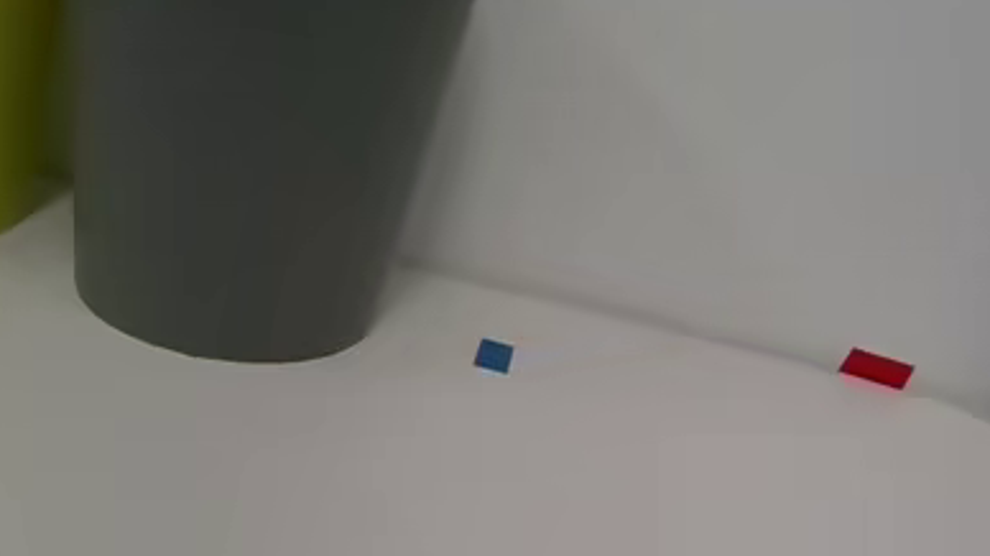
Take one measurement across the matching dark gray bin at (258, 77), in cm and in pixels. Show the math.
Real size ≈ 16.1 cm
Opposite edges: (72, 54), (425, 145)
Size in pixels = √((425 − 72)² + (145 − 54)²) = 365 px
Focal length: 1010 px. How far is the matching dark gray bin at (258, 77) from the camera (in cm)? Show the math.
Depth = focal length × real size ÷ size in pixels = 1010 × 16.1 ÷ 365 = 44.6 cm
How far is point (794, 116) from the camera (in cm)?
59.4
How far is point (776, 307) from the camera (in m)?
0.65
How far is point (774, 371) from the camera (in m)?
0.64
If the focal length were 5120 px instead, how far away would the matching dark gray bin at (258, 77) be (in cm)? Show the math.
Depth = focal length × real size ÷ size in pixels = 5120 × 16.1 ÷ 365 = 225.8 cm
